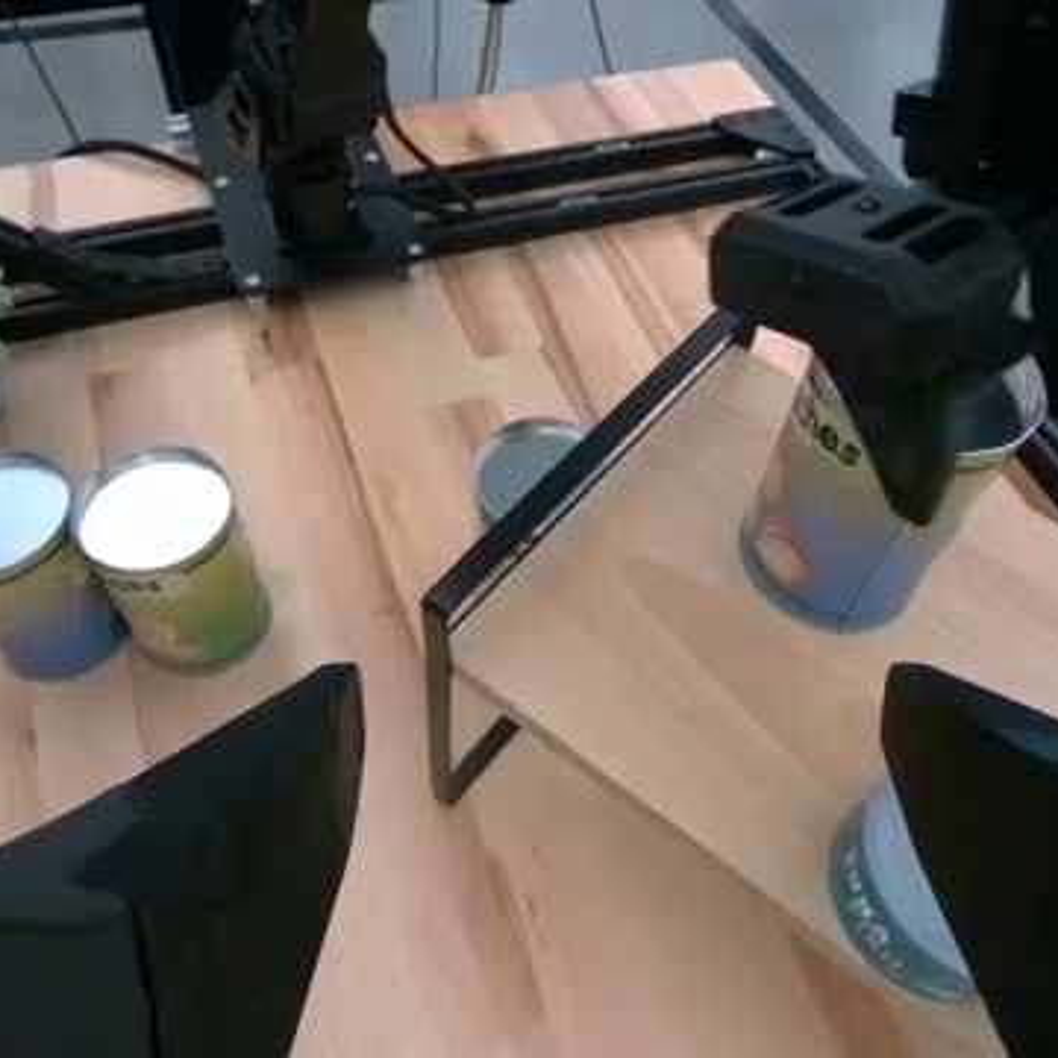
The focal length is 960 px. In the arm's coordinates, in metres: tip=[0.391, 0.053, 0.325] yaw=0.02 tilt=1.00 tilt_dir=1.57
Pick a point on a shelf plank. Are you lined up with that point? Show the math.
Shelf plank: at (615, 662)
Spot straight below the gripper: below the image
Offset right in the image ≈ 0.018 m
Offset up in the image ≈ 0.110 m
Image right, in the arm's axes = (cos(yaw), sin(yaw)) = (cos(0.02), sin(0.02)) = (1.000, 0.020)
Image up, in the arm's axes = (-sin(yaw), cos(yaw)) = (-0.020, 1.000)
Move = offset right × image right + offset up × image up = 0.018 × (1.000, 0.020) + 0.110 × (-0.020, 1.000) = (0.016, 0.110) m
Goal = tip + move = (0.391, 0.053) + (0.016, 0.110) = (0.407, 0.163) m
Distance to move = √(0.016² + 0.110²) = 0.111 m
Lined up (within 0.02 m)? 0.111 ≥ 0.02, so no
